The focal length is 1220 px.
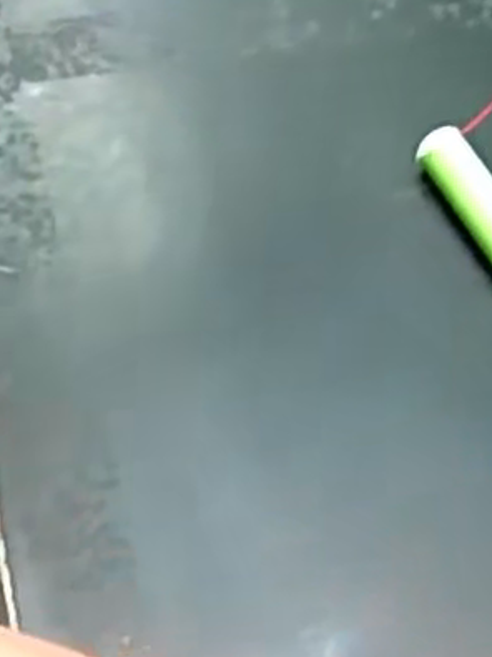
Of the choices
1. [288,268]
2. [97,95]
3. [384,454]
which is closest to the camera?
[384,454]

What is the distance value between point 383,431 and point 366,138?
103 millimetres

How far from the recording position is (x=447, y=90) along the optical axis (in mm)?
385

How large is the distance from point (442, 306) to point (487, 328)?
0.014 m

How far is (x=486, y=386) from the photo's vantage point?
32.3 centimetres

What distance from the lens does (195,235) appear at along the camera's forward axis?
35.0cm

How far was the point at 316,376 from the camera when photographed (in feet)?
1.048

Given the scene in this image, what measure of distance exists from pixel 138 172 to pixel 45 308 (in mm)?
57

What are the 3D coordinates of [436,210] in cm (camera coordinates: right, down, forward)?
(5.6, -3.5, 35.9)

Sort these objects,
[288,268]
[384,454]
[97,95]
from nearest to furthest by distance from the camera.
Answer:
[384,454], [288,268], [97,95]

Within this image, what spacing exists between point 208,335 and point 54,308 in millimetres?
43

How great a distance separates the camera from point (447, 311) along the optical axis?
33.6 cm

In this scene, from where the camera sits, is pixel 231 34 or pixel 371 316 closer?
pixel 371 316

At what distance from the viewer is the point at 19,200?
35.1 centimetres

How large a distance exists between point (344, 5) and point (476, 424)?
0.167 meters

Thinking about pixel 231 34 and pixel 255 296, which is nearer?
pixel 255 296

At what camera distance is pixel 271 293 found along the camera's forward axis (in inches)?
13.21

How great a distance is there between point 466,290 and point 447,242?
0.017m

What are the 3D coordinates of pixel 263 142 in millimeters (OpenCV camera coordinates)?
(5, -57, 373)

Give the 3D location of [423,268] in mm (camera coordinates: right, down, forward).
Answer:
(50, -17, 344)

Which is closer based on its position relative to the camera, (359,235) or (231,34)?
(359,235)

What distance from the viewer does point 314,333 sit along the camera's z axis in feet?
1.075

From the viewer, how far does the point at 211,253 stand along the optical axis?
346 mm
